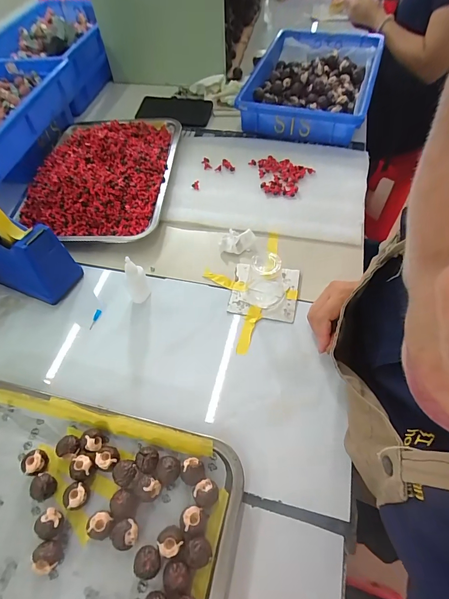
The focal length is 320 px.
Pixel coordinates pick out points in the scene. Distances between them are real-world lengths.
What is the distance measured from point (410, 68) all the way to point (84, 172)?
0.897 metres

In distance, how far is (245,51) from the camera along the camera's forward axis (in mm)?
1014

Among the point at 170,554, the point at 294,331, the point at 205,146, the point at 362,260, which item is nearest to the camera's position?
the point at 170,554

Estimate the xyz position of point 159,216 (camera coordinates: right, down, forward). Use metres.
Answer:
(-0.110, -0.139, 0.545)

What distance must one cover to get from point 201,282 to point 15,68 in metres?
0.636

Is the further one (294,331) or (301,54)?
(301,54)

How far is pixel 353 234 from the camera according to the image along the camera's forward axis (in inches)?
20.64

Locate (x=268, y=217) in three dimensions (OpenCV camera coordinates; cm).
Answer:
(7.2, -13.7, 55.1)

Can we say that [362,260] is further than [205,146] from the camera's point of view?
No

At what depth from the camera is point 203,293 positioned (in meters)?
0.473

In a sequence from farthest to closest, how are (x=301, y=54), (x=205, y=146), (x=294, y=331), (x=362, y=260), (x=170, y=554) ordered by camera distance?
(x=301, y=54) > (x=205, y=146) > (x=362, y=260) > (x=294, y=331) > (x=170, y=554)

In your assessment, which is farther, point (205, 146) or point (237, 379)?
point (205, 146)

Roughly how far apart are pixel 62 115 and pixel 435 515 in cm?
84.7

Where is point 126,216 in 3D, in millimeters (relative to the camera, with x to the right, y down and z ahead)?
(-162, -137, 537)

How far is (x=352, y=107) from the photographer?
0.705m

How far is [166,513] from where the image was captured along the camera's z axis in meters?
0.317

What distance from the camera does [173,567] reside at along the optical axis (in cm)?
27.9

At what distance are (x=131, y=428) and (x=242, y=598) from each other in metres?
0.186

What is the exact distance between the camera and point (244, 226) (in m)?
0.538

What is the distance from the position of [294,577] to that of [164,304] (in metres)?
0.337

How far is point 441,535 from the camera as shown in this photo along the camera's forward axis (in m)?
0.176

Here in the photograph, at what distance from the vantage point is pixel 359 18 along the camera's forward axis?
3.326ft

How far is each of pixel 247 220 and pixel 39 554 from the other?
49.6 centimetres
